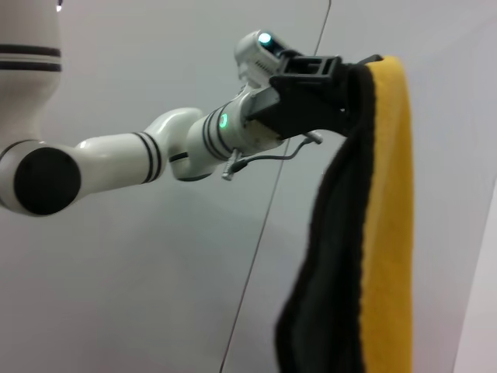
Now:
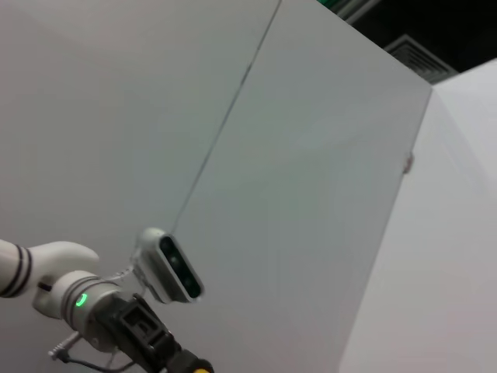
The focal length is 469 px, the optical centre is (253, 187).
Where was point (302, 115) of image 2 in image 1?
[395, 26]
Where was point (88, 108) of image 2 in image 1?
[182, 48]
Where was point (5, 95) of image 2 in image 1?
[105, 45]
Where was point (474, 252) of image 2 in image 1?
out of view
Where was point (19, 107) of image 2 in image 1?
[120, 55]
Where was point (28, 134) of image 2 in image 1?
[132, 80]
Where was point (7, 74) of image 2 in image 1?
[103, 24]
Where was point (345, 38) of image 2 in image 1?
out of view
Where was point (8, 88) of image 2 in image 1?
[106, 38]
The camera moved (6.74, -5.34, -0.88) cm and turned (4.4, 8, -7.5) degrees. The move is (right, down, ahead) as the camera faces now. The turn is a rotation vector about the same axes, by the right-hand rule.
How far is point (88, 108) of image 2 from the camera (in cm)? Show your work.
Match in image 1: (182, 48)
Lens distortion: small
Without the rotation = (182, 48) rotated by (-4.4, -8, 7.5) degrees = (132, 71)
Shift in x = 132 - 88 = 44 px
Pixels from centre = 132 - 253 = -121 px
Depth = (focal length · move right - pixels from centre · move ahead) / shift = (469 · 6.74 - (-121) · (-0.88)) / 44 = (3161.06 - 106.48) / 44 = 3054.58 / 44 = 69.4 cm
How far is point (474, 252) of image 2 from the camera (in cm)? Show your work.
Match in image 1: out of view, so can't triangulate
Depth ≈ 80.2 cm
